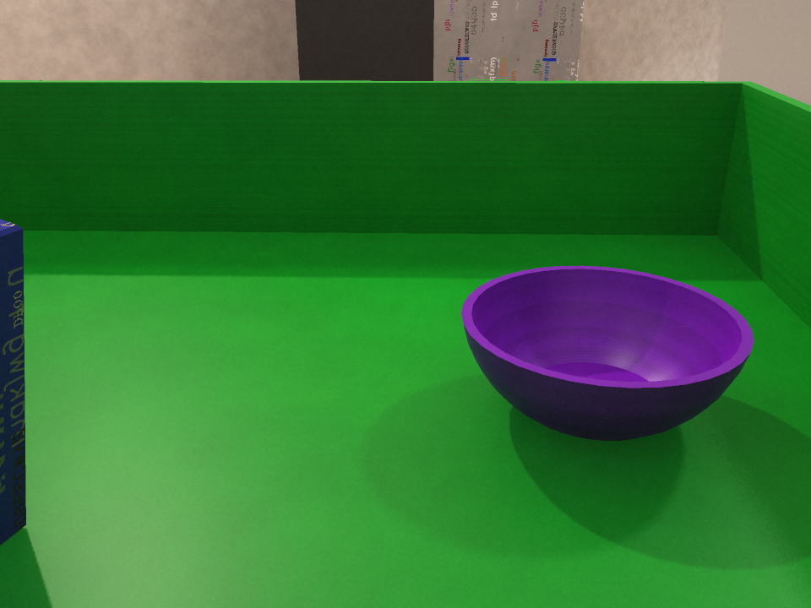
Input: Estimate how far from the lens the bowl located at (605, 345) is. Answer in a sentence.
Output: It's 258 millimetres away.
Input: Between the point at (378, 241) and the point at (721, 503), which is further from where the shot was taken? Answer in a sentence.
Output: My answer is the point at (378, 241).
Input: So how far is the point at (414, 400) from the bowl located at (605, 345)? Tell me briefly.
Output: Roughly 67 millimetres in a straight line.
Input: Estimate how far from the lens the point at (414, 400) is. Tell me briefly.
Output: About 242 millimetres from the camera.
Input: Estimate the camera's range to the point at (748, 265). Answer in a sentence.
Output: I'd estimate 343 millimetres.
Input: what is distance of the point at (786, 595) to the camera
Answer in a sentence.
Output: That's 168 millimetres.
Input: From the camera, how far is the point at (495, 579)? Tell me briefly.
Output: Looks like 173 millimetres.
